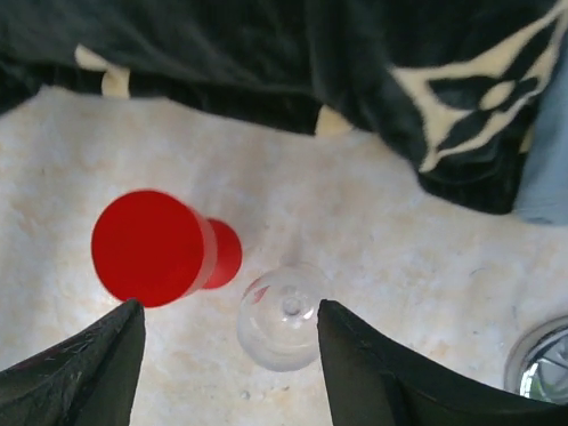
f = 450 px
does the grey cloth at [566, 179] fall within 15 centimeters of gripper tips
no
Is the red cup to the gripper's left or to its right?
left
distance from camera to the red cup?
30.9 centimeters
